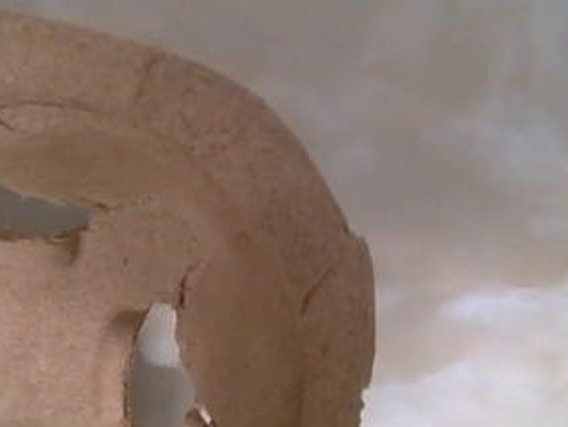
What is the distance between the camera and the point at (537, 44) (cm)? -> about 13.0cm
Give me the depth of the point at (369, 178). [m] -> about 0.132m
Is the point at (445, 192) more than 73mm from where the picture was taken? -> yes
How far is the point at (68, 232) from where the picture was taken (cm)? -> about 11.6cm
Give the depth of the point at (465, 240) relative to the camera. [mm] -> about 137mm
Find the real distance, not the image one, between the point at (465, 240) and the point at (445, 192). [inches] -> about 0.4in
